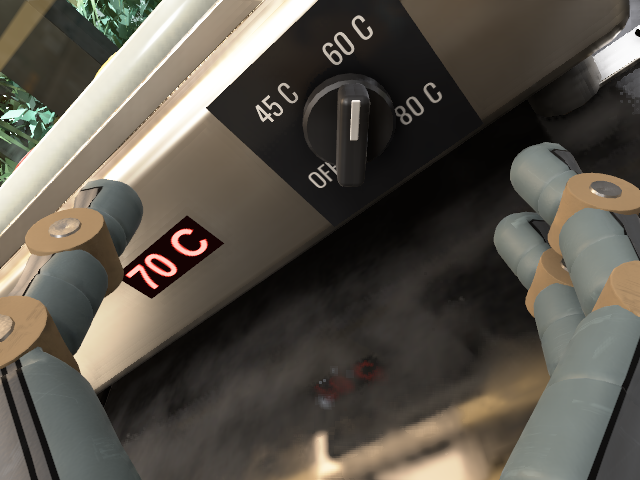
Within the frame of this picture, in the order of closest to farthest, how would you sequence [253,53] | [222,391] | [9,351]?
[9,351]
[253,53]
[222,391]

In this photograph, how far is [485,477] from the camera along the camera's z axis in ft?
0.486

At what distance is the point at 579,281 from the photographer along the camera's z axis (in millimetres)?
80

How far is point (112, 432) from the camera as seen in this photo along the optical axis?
0.224ft

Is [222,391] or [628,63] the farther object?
[222,391]

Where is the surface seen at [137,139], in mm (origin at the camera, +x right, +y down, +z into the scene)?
(-84, -46, 214)

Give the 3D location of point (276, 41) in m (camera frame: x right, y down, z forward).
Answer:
(-0.016, -0.075, 0.177)

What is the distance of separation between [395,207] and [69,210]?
19.2 centimetres

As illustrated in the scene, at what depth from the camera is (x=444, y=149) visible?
0.209 metres

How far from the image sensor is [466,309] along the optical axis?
19.2 cm

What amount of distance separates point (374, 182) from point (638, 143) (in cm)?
10.6

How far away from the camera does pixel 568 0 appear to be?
17.3 cm

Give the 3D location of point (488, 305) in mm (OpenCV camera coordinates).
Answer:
(67, 26, 186)

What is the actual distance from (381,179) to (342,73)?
53 mm

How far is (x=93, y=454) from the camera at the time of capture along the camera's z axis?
2.38 inches

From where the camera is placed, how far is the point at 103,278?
97 mm

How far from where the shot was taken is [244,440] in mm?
237

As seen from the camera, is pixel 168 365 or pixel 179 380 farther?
pixel 168 365

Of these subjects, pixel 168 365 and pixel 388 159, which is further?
pixel 168 365

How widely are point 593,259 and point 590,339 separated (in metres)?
0.020

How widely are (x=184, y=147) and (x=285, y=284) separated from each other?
123mm

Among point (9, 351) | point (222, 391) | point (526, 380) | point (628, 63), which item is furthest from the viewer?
point (222, 391)

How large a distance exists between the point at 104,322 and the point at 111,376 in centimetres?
5.5
